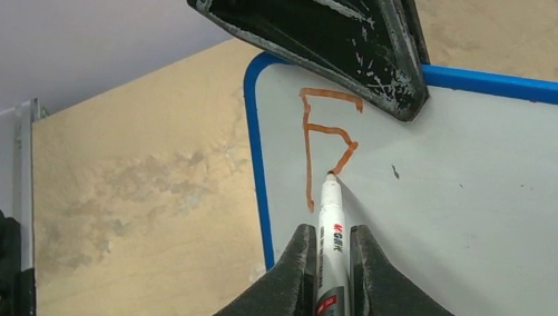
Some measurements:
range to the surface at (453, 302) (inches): 7.5
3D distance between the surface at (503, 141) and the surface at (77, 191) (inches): 17.6
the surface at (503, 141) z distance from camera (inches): 6.1
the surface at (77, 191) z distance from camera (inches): 19.9
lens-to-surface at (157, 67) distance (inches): 25.7
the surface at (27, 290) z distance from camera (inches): 17.0
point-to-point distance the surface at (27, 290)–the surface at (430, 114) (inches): 15.6
